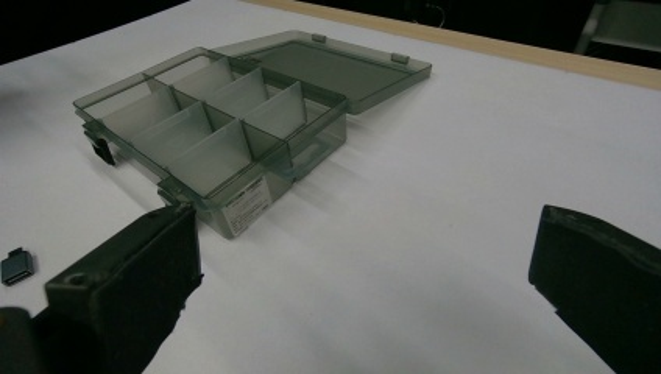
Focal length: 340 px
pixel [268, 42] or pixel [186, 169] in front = pixel [186, 169]
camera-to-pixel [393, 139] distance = 278 millimeters
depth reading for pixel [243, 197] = 209 millimeters
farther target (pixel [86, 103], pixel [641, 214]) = pixel [86, 103]
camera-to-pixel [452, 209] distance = 219 millimeters
